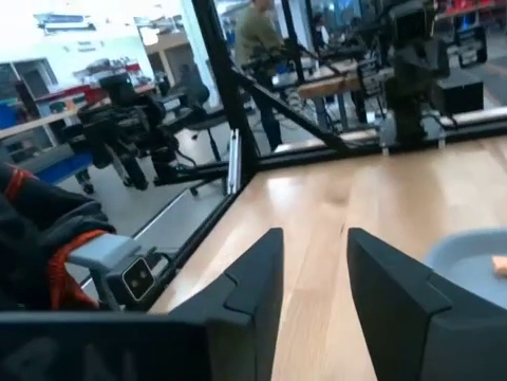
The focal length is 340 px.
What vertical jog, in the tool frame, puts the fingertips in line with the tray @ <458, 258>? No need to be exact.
14 cm down

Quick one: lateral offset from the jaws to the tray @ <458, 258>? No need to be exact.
17 cm to the right

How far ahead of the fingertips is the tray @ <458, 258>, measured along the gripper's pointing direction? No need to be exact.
22 cm

